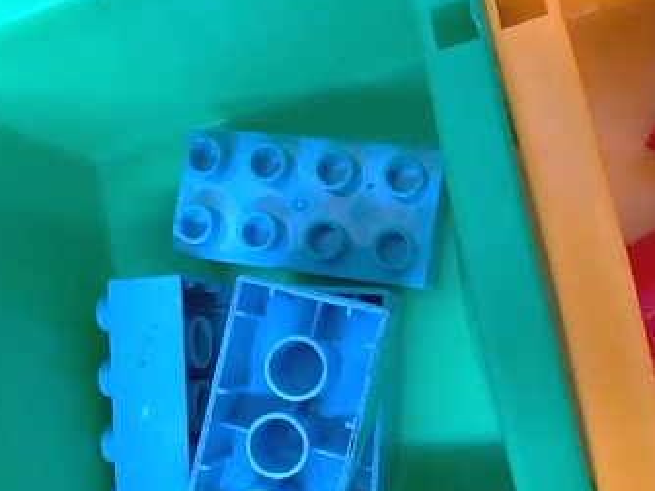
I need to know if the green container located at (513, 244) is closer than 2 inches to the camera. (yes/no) No
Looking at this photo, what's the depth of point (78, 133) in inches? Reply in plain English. Estimated at 7.5 inches.
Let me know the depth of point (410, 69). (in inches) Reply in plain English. 7.6 inches.
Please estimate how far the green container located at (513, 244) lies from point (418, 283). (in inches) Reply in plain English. It's about 2.4 inches.
